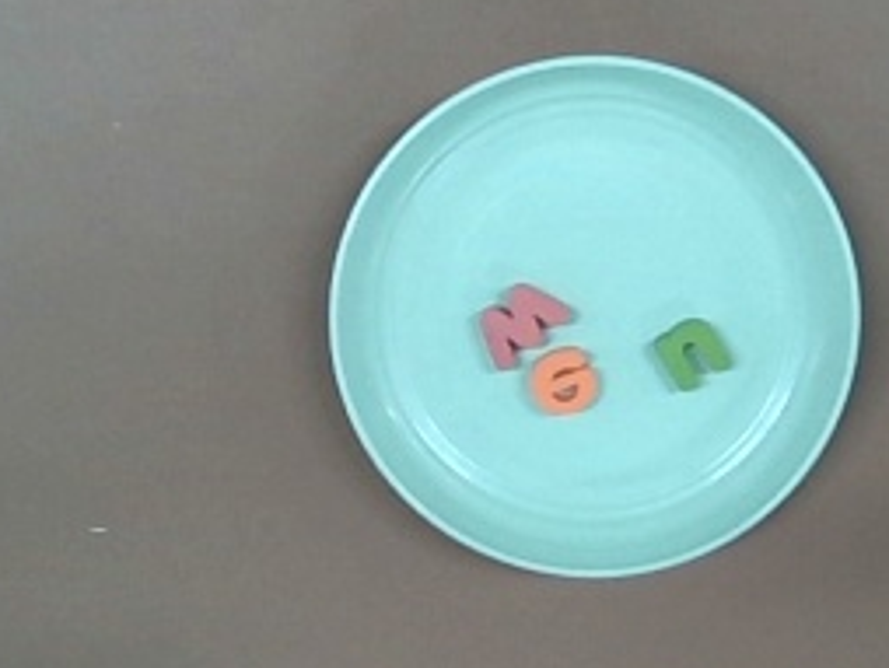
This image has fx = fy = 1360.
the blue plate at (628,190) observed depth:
51.7 cm
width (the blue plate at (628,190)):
19.8 cm
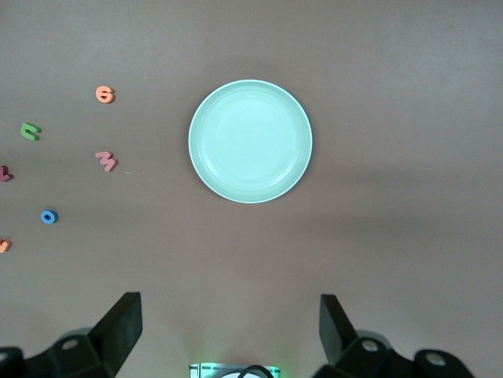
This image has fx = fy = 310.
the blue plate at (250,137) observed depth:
50.5 cm
